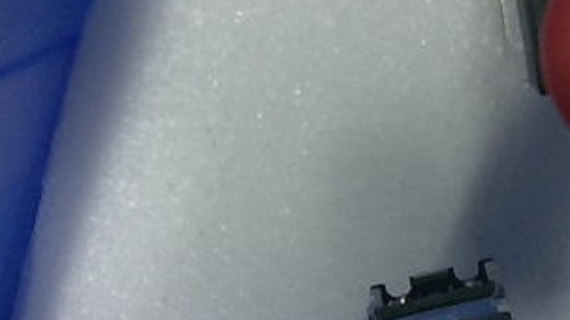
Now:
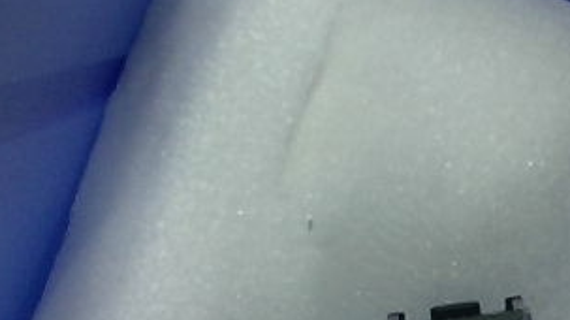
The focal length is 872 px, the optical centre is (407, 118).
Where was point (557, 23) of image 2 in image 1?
out of view
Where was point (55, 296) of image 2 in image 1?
out of view
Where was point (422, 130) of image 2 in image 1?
out of view
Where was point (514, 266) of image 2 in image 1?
out of view
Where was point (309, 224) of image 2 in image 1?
out of view
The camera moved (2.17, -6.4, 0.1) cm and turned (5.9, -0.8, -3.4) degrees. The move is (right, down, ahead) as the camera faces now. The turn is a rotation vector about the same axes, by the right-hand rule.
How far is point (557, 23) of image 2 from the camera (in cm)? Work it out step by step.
In image 1: out of view, so can't triangulate
Estimated depth ≈ 18.9 cm
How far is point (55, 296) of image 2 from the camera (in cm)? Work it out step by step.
In image 1: out of view, so can't triangulate
Estimated depth ≈ 19.5 cm
